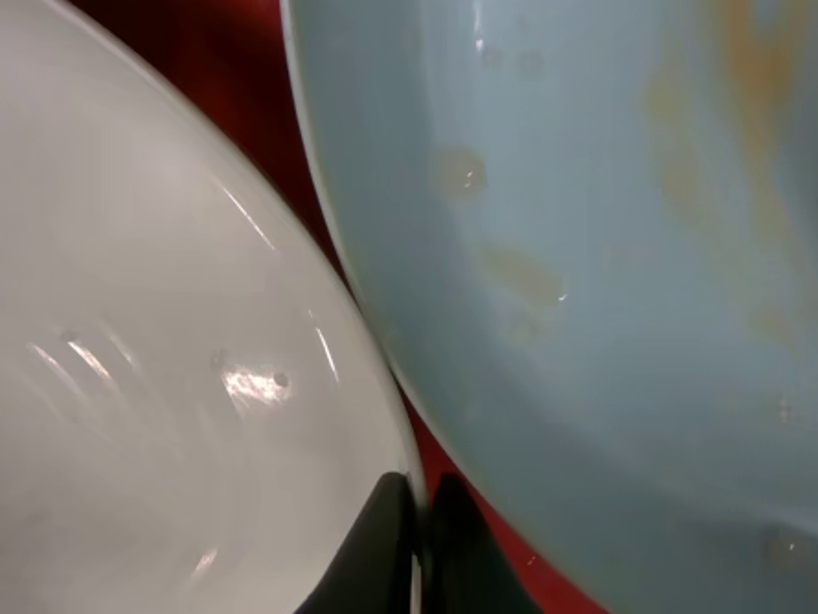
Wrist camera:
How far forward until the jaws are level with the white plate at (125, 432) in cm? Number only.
2.0
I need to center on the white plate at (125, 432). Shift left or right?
left
